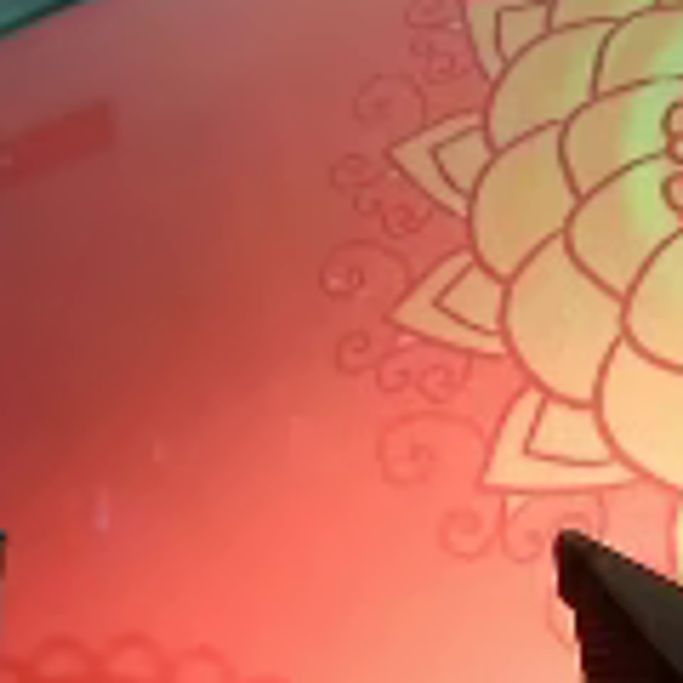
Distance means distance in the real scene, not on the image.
The distance separating point x=2, y=458 and point x=332, y=663 is roughly 21.1 cm.
In the depth comparison of point x=543, y=150 and point x=332, y=663, the closer one is point x=332, y=663.
Point x=2, y=458 lies at roughly 67.5 cm from the camera.
The 3D distance between point x=543, y=150 and point x=452, y=475 comes to 17.1 cm.
